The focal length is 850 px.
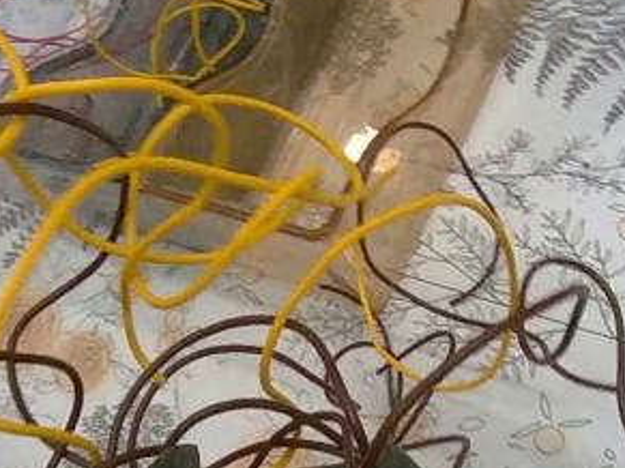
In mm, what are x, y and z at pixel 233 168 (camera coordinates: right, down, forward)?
(-31, -25, 339)

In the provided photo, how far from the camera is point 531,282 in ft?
0.949

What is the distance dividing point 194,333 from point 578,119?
0.537 ft

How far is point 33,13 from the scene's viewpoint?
473mm

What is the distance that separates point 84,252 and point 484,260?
178 mm

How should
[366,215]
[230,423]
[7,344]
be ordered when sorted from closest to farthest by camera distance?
1. [230,423]
2. [366,215]
3. [7,344]

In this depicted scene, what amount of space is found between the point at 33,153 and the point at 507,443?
221mm

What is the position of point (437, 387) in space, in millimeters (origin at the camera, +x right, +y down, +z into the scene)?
(42, 52, 279)

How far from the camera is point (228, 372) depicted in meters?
0.317

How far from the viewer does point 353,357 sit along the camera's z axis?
301 millimetres

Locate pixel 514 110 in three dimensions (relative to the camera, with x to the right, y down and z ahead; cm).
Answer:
(7.5, -4.5, 32.5)

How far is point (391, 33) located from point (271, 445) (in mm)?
180

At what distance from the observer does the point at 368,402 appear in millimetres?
290

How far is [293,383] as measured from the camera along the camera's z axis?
30.6 cm

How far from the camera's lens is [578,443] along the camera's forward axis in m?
0.257

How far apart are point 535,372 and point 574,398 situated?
1.5 cm

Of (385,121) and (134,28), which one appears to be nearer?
(385,121)

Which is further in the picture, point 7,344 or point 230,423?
point 7,344

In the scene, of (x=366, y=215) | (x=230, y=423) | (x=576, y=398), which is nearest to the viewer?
(x=576, y=398)

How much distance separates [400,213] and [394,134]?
3.4 centimetres

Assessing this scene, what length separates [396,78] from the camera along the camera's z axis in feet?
1.160

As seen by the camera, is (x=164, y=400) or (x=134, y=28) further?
(x=134, y=28)

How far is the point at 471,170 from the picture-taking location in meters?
0.319
